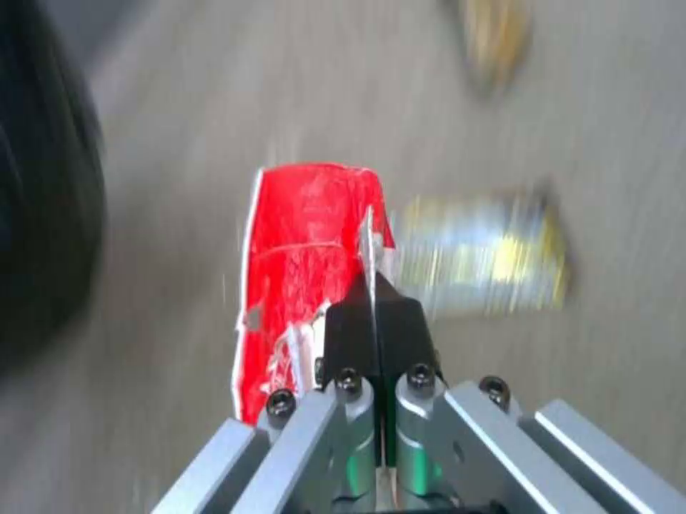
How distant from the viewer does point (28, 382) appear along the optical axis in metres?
0.400

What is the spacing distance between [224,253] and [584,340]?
0.354 meters

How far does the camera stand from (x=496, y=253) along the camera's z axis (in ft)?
1.034

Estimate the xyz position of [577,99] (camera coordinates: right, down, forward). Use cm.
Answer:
(24.7, -12.2, 36.6)

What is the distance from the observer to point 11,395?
399mm

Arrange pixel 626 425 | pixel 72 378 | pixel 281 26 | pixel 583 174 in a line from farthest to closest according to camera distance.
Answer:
pixel 281 26 > pixel 72 378 > pixel 583 174 > pixel 626 425

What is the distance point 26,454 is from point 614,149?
633 millimetres

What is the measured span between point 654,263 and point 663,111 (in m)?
0.134

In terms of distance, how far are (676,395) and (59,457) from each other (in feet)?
1.758

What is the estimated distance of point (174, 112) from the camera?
54.6 cm

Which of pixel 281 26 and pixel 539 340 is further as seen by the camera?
pixel 281 26

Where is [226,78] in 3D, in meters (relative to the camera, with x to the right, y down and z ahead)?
(-0.181, -0.205, 0.544)

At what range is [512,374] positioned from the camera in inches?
10.86

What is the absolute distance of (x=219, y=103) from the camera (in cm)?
52.4

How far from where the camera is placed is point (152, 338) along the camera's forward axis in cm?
38.2

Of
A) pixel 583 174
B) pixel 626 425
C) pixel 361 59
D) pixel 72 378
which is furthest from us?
pixel 361 59

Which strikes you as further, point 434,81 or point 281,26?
point 281,26

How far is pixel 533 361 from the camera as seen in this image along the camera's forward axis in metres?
0.276

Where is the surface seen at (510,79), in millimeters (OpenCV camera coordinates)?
(192, -150, 398)

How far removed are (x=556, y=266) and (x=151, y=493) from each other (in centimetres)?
38.6

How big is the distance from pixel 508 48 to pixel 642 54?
0.138m

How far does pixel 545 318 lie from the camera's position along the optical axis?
0.287 meters

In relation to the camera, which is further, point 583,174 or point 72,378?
point 72,378
